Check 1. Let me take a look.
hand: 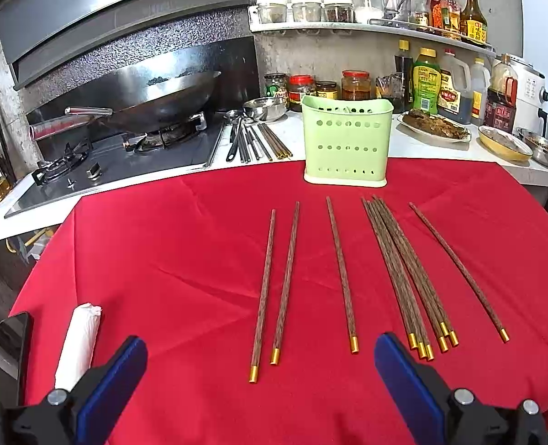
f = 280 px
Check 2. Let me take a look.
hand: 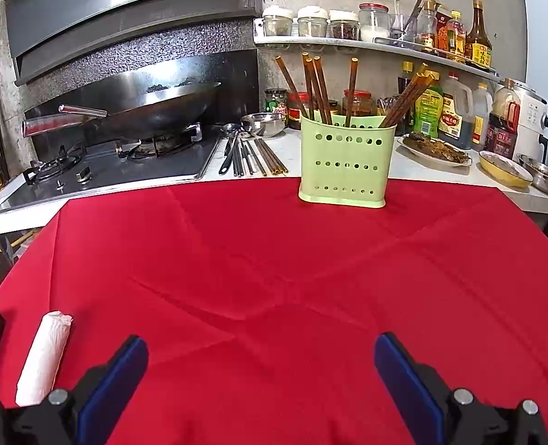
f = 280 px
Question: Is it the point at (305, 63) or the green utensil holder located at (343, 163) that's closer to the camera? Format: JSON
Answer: {"result": "point at (305, 63)"}

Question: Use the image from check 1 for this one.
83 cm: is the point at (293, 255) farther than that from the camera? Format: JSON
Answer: {"result": false}

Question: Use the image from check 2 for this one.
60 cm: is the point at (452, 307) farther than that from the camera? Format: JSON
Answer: {"result": false}

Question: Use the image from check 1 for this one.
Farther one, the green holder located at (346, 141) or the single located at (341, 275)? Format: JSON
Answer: {"result": "green holder"}

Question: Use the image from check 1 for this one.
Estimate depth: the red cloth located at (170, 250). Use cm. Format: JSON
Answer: {"result_cm": 36.8}

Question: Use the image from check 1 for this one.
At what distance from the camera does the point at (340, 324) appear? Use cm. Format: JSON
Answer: {"result_cm": 25.9}

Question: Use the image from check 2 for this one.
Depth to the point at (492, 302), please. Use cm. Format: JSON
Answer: {"result_cm": 25.8}

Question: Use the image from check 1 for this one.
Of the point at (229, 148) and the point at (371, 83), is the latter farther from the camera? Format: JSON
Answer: {"result": true}

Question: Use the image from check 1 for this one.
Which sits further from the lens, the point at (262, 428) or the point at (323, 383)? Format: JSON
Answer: {"result": "point at (323, 383)"}

